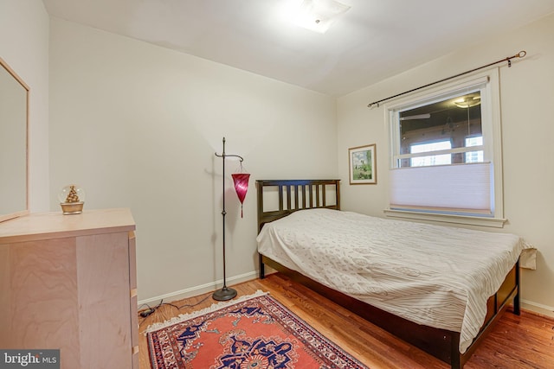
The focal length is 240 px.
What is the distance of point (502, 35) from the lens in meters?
2.26

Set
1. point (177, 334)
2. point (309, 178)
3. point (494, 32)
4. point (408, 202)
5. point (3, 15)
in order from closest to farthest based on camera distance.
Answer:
point (3, 15) → point (177, 334) → point (494, 32) → point (408, 202) → point (309, 178)

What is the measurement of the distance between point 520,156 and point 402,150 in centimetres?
115

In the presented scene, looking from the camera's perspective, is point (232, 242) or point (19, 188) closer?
point (19, 188)

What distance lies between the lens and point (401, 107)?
10.2 ft

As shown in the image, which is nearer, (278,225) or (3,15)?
(3,15)

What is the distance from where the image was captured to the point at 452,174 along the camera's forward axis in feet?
8.49

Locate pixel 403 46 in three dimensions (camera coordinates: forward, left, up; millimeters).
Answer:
(2441, -1300, 1419)

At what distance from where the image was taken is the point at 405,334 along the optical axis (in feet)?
4.91

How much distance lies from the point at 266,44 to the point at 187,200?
1.79m

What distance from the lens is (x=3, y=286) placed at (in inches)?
28.5

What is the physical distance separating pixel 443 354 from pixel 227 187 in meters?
2.28

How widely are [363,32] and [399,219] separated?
2.21 metres

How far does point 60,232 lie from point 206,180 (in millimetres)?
1861

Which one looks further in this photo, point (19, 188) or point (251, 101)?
point (251, 101)

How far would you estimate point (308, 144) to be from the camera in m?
3.54

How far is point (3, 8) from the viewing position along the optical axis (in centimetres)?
120

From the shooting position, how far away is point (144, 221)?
2283 millimetres

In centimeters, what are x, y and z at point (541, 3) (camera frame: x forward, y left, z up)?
(189, -209, 143)

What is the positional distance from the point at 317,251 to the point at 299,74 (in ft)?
7.31

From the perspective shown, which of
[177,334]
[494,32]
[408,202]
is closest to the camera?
[177,334]

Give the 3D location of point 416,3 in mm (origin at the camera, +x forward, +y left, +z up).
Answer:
(1850, -1085, 1405)

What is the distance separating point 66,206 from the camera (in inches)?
52.6
